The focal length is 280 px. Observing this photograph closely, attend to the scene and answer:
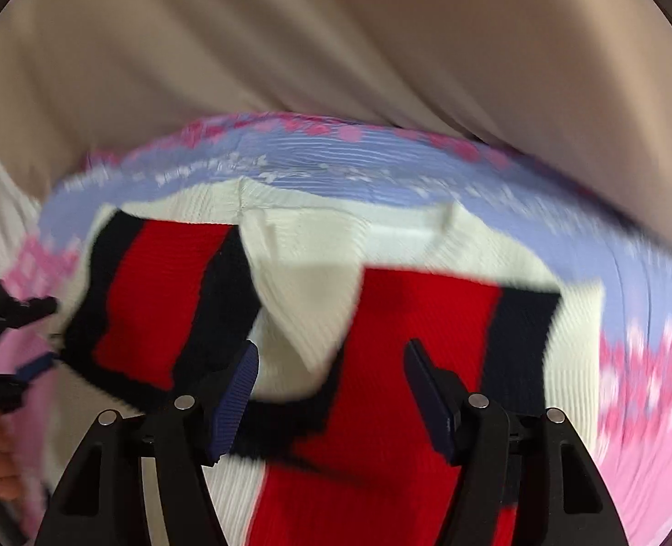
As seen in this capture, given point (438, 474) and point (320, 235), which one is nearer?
point (438, 474)

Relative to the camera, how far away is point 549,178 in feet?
0.905

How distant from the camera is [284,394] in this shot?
0.459 ft

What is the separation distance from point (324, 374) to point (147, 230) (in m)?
0.182

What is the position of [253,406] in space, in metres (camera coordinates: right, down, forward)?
(-0.044, 0.071, 0.137)

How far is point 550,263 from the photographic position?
21.3cm

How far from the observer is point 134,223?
0.666 ft

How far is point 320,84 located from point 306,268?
233 mm

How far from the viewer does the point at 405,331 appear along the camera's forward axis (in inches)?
6.11

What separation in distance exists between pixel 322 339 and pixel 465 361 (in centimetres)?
8.3

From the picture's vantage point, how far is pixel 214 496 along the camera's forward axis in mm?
108

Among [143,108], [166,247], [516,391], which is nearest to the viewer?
[516,391]

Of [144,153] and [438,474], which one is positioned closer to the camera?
[438,474]

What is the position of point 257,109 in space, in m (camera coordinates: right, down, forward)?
(-0.098, -0.206, 0.309)

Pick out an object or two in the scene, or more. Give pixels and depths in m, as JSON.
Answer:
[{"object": "rose-print sheet", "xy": [375, 160], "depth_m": 0.250}, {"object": "sweater", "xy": [311, 261], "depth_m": 0.181}]

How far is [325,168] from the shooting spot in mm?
236

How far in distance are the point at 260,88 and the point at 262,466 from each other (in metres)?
0.367

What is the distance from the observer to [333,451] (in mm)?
124
